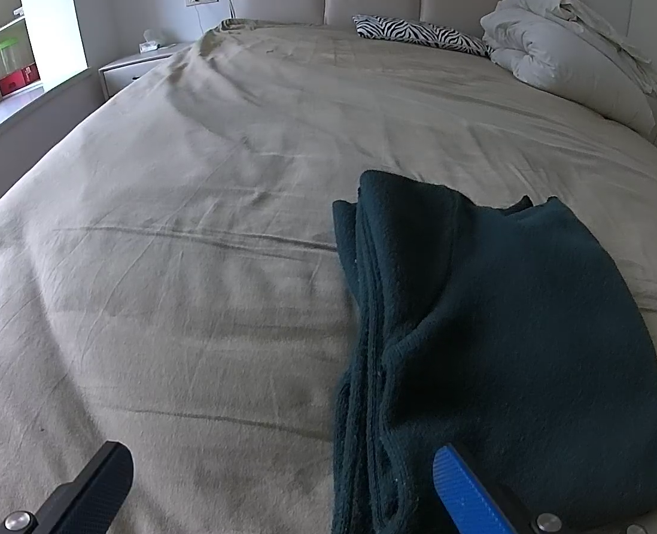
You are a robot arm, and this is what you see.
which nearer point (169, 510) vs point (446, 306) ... Point (169, 510)
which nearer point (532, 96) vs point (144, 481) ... Point (144, 481)
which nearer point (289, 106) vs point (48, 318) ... Point (48, 318)
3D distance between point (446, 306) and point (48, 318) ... 27.6 cm
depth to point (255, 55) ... 86.9 cm
